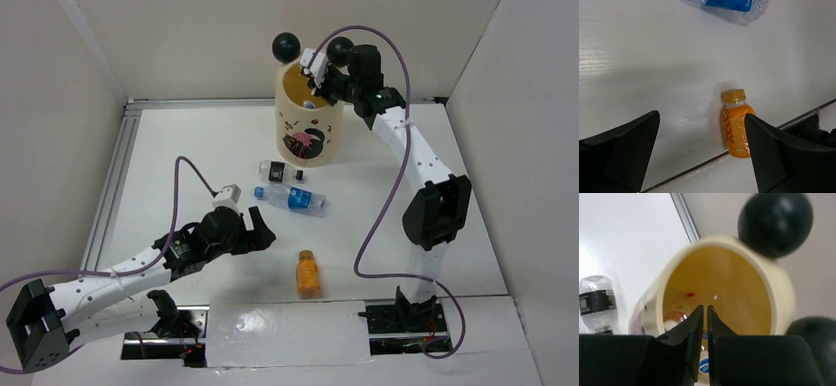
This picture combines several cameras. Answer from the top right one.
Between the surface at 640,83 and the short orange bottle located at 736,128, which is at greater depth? The short orange bottle located at 736,128
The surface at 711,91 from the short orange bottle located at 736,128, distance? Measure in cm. About 7.9cm
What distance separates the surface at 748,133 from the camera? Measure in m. About 0.136m
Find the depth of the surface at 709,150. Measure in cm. About 29.9cm
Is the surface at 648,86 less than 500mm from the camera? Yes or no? Yes
